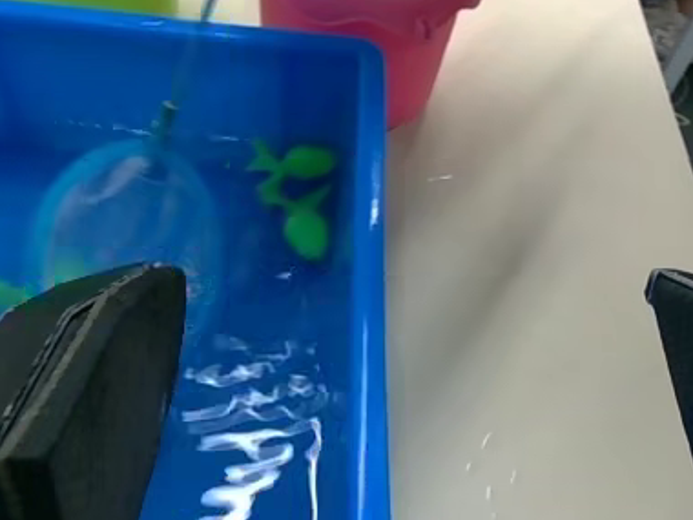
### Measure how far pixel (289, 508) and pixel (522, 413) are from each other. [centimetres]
about 10.1cm

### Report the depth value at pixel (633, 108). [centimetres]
about 41.3cm

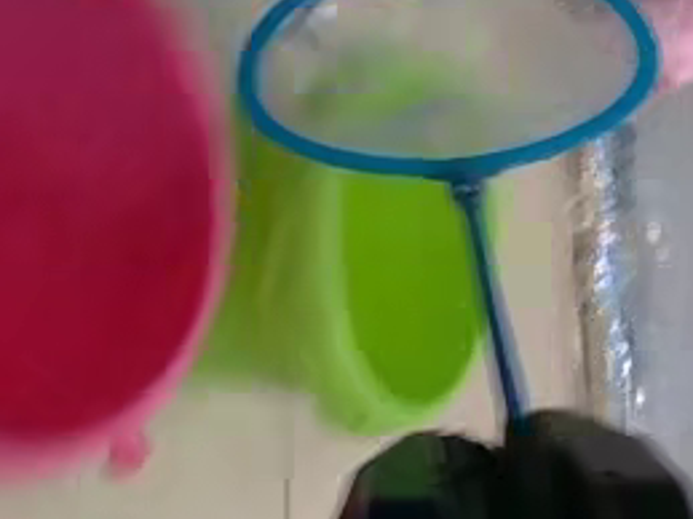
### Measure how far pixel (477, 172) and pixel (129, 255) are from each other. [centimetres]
about 8.9cm

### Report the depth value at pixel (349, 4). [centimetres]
about 20.8cm

